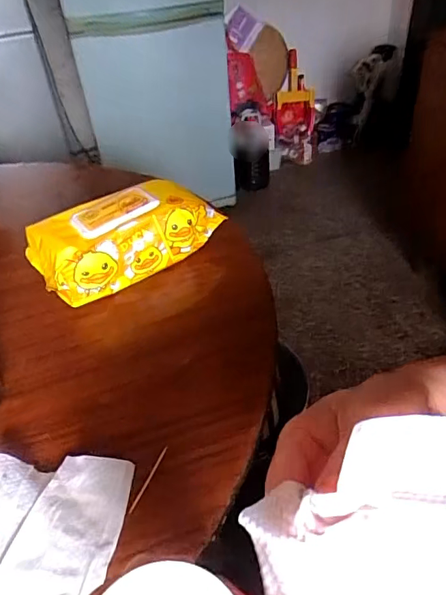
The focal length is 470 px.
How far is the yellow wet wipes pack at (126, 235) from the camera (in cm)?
57.1
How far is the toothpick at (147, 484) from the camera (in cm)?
36.3
